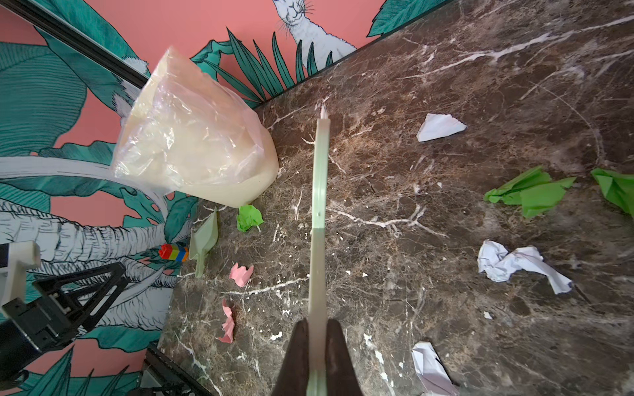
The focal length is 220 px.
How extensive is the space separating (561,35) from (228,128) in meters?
0.477

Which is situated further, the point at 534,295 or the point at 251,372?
the point at 251,372

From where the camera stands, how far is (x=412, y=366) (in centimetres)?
27.1

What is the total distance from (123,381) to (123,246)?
35.9 centimetres

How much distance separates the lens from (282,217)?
0.489 meters

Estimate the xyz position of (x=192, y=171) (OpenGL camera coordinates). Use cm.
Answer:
(-22.3, 5.8, -40.5)

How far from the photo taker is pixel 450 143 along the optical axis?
0.320 m

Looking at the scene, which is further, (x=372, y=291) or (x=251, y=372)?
(x=251, y=372)

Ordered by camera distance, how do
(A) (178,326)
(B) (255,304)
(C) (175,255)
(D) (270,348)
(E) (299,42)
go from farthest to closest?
(C) (175,255), (A) (178,326), (E) (299,42), (B) (255,304), (D) (270,348)

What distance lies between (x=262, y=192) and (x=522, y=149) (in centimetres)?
48.3

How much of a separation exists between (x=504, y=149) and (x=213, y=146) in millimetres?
428

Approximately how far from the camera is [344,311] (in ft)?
1.126

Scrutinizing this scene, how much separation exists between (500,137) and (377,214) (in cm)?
18.1

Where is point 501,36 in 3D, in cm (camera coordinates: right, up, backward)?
(27.0, 22.9, -32.1)

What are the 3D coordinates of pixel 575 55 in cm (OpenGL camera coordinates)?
(30.9, 16.7, -26.4)

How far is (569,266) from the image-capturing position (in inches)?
8.59

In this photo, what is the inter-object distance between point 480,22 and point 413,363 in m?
0.474

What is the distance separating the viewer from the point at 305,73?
2.036 feet

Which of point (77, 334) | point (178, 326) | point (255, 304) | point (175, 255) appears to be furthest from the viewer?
point (175, 255)

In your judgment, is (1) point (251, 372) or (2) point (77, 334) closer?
(2) point (77, 334)

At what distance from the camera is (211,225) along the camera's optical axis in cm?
66.0

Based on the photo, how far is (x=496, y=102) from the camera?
0.300 m

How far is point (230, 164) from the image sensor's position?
16.59 inches
